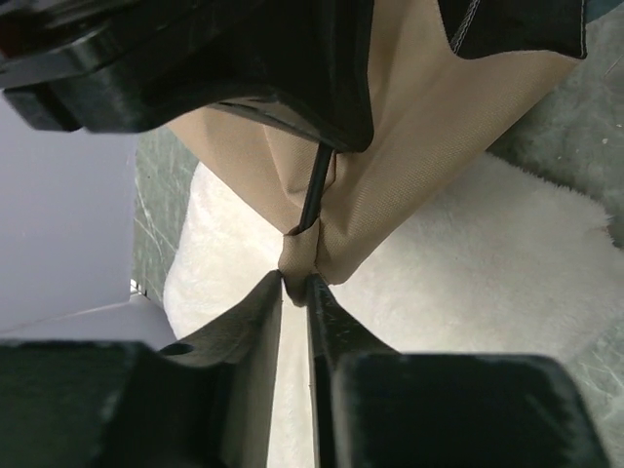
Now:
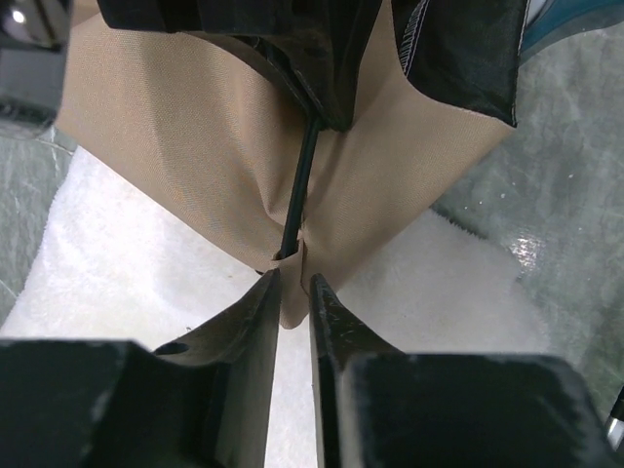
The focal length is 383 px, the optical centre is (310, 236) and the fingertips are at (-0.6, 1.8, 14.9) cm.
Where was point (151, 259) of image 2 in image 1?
[255, 218]
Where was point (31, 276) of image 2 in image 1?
[182, 235]
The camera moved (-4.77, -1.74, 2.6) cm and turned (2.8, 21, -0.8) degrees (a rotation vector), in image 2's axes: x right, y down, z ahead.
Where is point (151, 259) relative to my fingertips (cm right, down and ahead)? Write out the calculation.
Match in image 1: (255, 218)
Lens distortion: small
Without the rotation = (255, 218) rotated by (-2.8, -21, 0.8) degrees = (97, 234)
Disparity in x = 97 - 151 = -54 px
Pixels from centre = 97 - 310 = -213 px
Depth = (focal length · move right - pixels from centre · move ahead) / disparity = (383 · (-4.77) - (-213) · 2.6) / (-54) = (-1826.91 - (-553.8)) / (-54) = -1273.11 / (-54) = 23.6 cm
Right of the camera = (x - centre x) · depth / focal length = (151 - 310) · 23.6 / 383 = -9.8 cm
Down from the camera = (y - centre y) · depth / focal length = (259 - 236) · 23.6 / 383 = 1.4 cm
Offset = (right, down, depth) - fingertips = (-9.8, 1.4, 23.6) - (-0.6, 1.8, 14.9) = (-9.2, -0.4, 8.7) cm
If I closed now, would that point be between the fingertips? no
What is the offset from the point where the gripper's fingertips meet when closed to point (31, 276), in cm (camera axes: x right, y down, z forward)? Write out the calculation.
Match in image 1: (182, 235)
Lens distortion: small, but the shift is too small to rely on once the turn is undone
Estimated depth ≈ 29.8 cm
Right of the camera ≈ -22.0 cm
Down from the camera ≈ 3.1 cm
Offset = (right, down, depth) - fingertips = (-22.0, 3.1, 29.8) - (-0.6, 1.8, 14.9) = (-21.4, 1.3, 14.9) cm
If I closed now, would that point be between the fingertips? no
